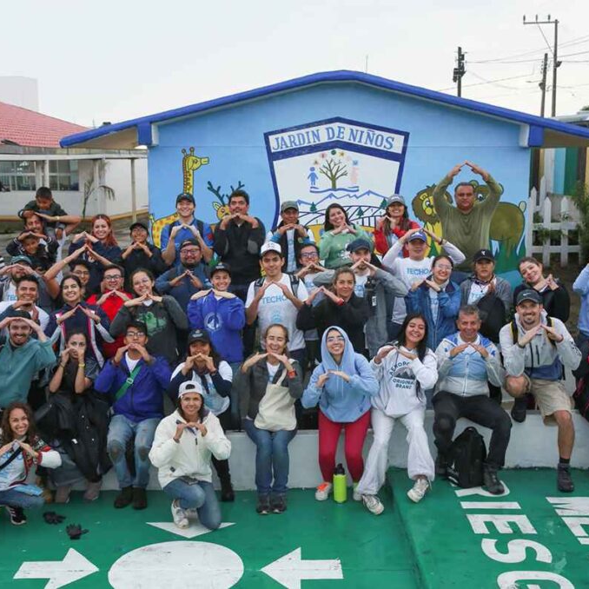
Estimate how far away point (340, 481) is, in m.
5.99
